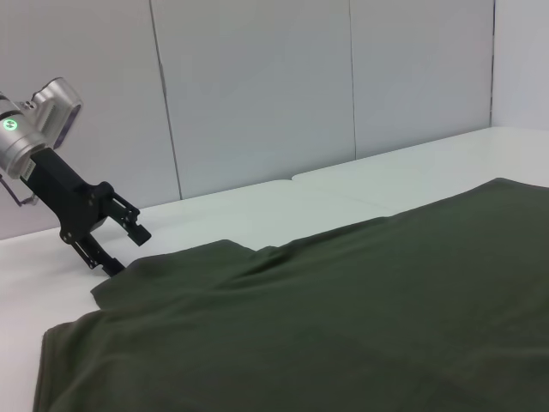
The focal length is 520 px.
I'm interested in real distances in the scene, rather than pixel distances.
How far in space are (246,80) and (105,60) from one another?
0.24 m

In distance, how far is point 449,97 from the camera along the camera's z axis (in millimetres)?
1185

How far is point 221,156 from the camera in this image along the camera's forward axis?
0.94m

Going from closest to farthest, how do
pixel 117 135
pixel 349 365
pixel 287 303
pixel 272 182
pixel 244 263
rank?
pixel 349 365
pixel 287 303
pixel 244 263
pixel 117 135
pixel 272 182

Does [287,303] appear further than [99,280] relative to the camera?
No

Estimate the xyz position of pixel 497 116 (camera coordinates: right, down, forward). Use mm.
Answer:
(519, -217, 1245)

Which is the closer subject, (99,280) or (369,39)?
(99,280)

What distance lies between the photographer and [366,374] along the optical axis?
37.6 cm

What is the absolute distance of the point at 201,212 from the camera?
831 mm

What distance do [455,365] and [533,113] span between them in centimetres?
95.5

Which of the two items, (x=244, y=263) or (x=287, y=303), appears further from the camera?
(x=244, y=263)

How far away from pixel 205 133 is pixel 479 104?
2.253ft

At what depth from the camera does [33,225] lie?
80.6cm

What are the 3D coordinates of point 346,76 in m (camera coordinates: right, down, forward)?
(0.135, -0.261, 1.041)

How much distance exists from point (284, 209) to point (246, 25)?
347 mm

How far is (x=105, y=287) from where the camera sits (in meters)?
0.58

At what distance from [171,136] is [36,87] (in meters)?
0.22

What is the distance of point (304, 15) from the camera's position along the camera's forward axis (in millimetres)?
963

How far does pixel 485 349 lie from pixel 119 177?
64.5 centimetres

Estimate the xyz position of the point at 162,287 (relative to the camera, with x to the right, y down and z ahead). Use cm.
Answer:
(-12.5, 8.5, 55.6)

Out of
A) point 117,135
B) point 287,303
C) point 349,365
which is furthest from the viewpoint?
point 117,135

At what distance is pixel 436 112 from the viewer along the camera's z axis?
1178mm

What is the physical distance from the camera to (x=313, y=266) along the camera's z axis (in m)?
0.57
